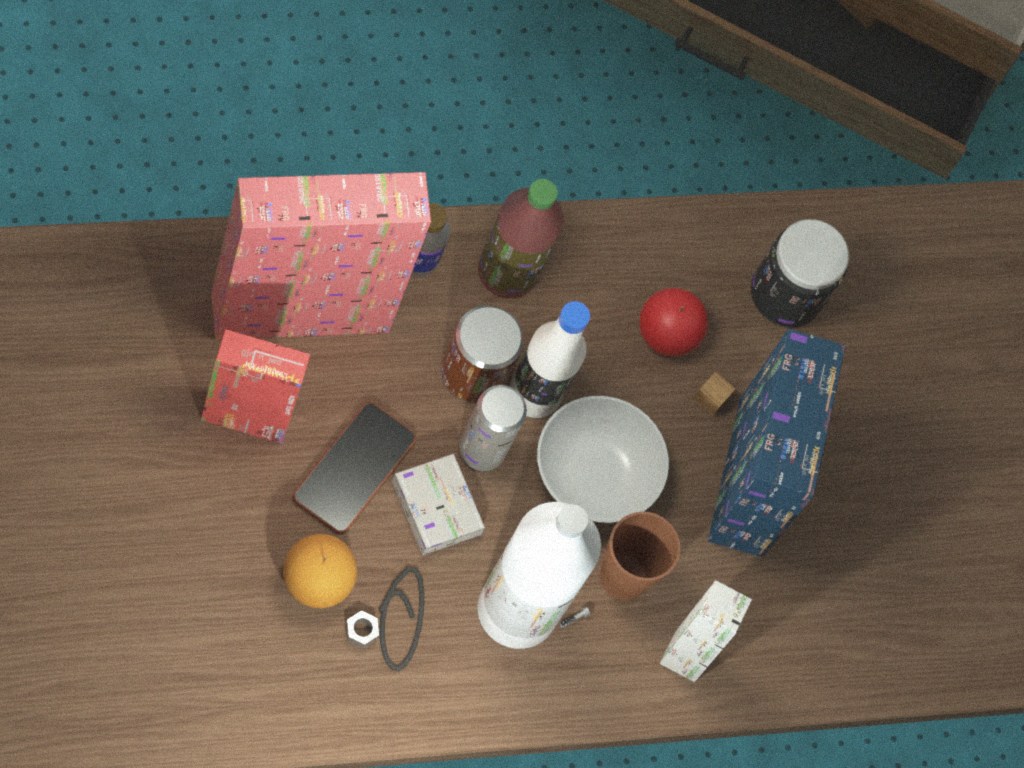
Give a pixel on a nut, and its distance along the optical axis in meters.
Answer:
[366, 620], 3.403 meters

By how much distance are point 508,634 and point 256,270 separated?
47.0 centimetres

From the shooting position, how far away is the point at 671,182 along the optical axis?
4702 mm

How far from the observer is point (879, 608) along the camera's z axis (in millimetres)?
3523

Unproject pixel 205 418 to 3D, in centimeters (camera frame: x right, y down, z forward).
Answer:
(-33.1, 3.7, 345.4)

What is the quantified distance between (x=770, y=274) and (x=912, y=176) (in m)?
1.279

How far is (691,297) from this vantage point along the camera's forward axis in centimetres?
354.6

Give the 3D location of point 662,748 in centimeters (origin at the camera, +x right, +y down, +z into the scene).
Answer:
(20.7, 50.0, 439.2)

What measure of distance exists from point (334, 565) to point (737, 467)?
0.452m

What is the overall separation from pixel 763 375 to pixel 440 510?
1.241 feet

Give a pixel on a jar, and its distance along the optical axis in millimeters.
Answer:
(800, 273), 3514 millimeters

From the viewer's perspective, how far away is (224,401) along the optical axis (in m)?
3.396

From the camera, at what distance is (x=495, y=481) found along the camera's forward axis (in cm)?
349.7

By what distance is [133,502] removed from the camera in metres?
3.416

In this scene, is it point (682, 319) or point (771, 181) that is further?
point (771, 181)

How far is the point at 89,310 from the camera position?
3485mm

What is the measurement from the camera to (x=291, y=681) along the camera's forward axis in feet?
11.079

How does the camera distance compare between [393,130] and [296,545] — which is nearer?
[296,545]

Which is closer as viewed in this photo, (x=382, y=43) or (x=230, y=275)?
(x=230, y=275)
